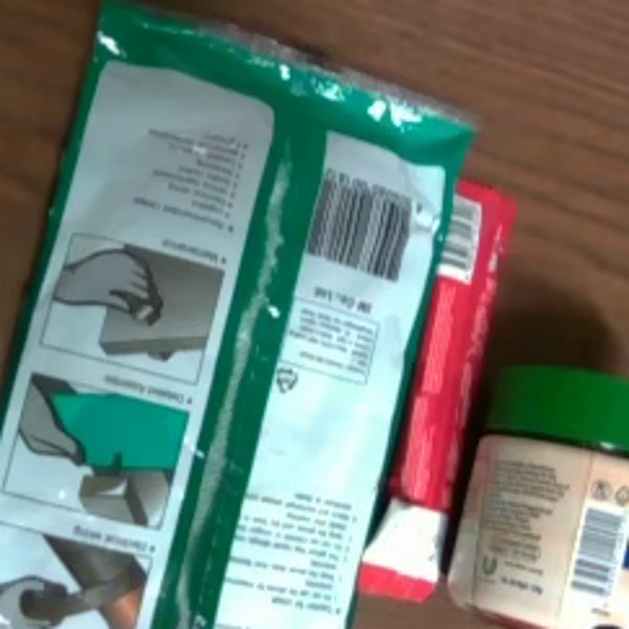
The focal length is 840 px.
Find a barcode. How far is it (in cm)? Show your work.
Pixel: (361, 213)
Endpoints: (317, 210), (405, 240)
Apparent size = √((405 - 317)² + (240 - 210)²) = 93 px
True size ≈ 3.4 cm
Depth = focal length · true size / apparent size = 840 · 3.4 / 93 = 30.7 cm
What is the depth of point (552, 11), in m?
0.331
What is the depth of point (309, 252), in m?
0.284
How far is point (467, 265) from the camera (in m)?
0.306
